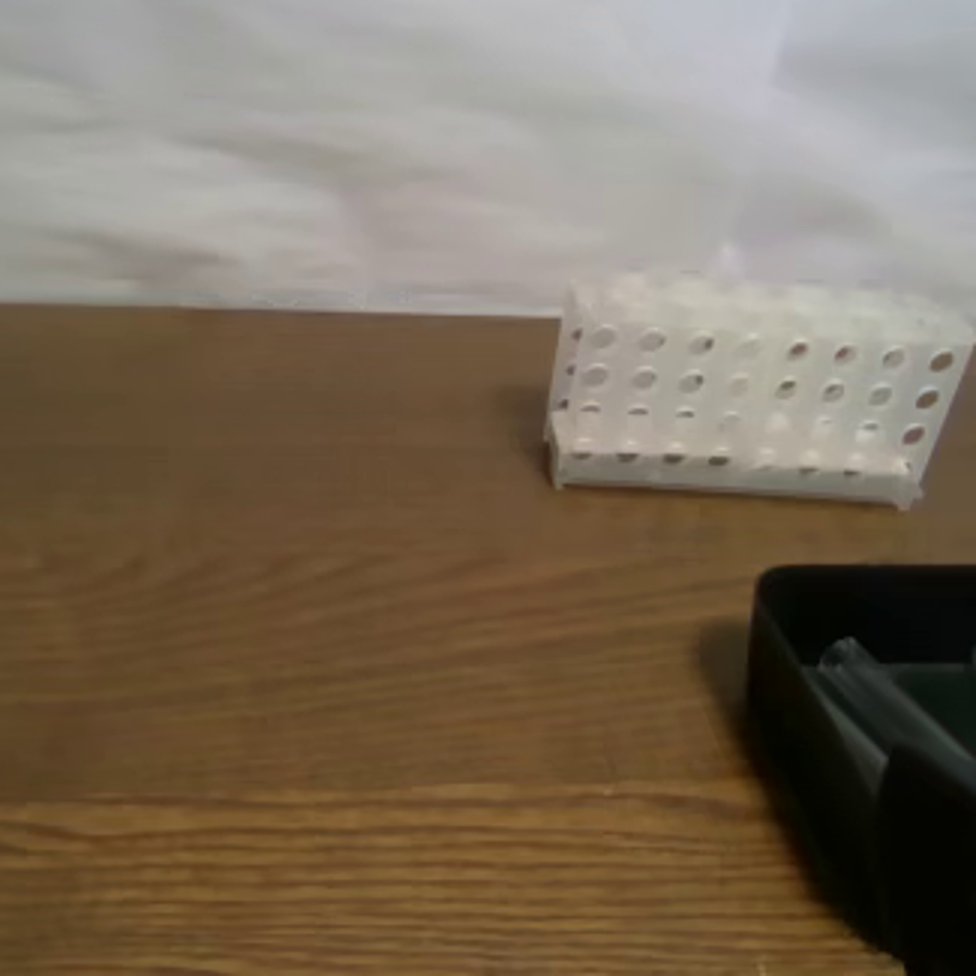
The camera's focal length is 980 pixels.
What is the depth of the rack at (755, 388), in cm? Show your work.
Real size: about 10.0 cm
Edges: (755, 492), (769, 286)
Size in pixels = sqrt((769 - 755)^2 + (492 - 286)^2) = 206 px
Depth = focal length * real size / size in pixels = 980 * 10.0 / 206 = 47.6 cm
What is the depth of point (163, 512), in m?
0.436
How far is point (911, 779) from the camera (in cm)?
8.8
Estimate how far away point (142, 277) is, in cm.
61.6
